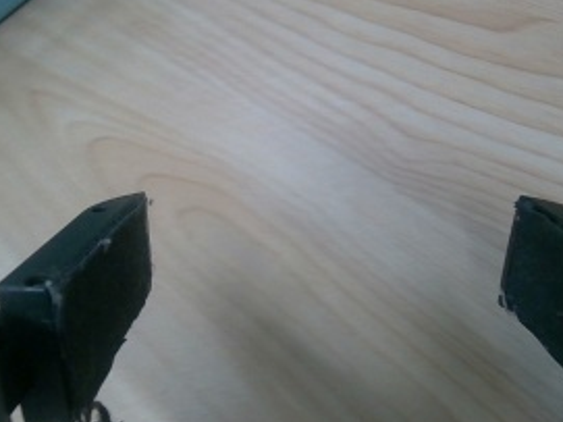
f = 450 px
The spot at (464, 11) has a depth from the camera of 0.165 metres.
The spot at (395, 181) has a depth from the camera of 0.138 metres.
The spot at (404, 267) has a depth from the camera of 0.126 metres.
The spot at (547, 287) has a depth from the camera of 0.082 metres.
The spot at (318, 92) has a depth from the camera of 0.160 metres.
The spot at (316, 115) has a depth from the camera of 0.155 metres.
